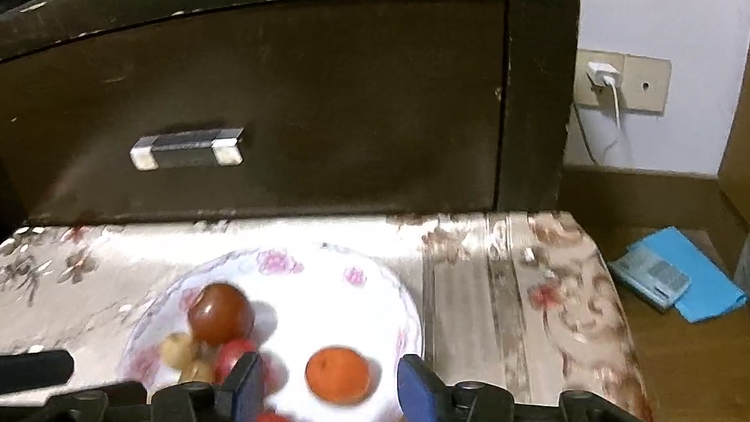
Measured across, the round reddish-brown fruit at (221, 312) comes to 3.9 centimeters.
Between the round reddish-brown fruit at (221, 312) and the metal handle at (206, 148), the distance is 12.1 centimeters.
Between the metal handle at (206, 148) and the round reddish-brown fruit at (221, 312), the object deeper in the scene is the metal handle.
